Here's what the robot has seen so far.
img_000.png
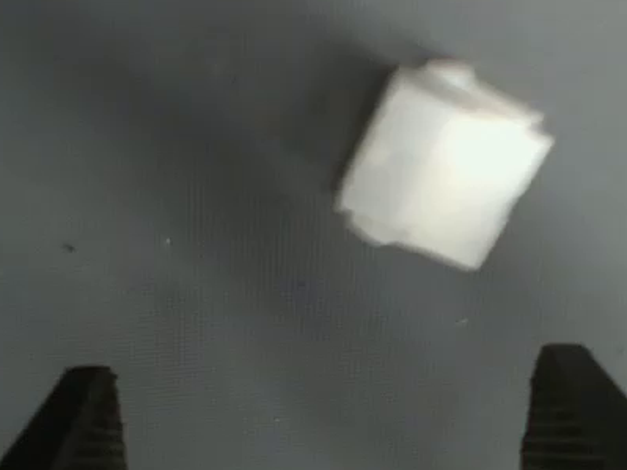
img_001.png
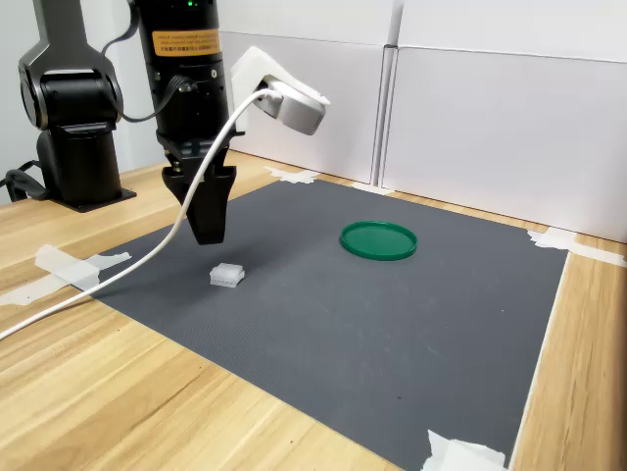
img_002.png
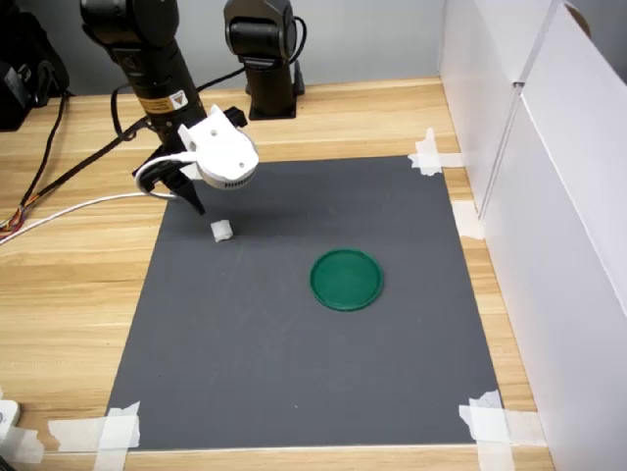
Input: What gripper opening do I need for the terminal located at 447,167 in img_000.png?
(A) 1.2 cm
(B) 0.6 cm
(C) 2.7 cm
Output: C
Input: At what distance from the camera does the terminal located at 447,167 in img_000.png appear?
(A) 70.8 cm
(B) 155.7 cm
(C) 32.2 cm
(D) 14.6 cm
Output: D
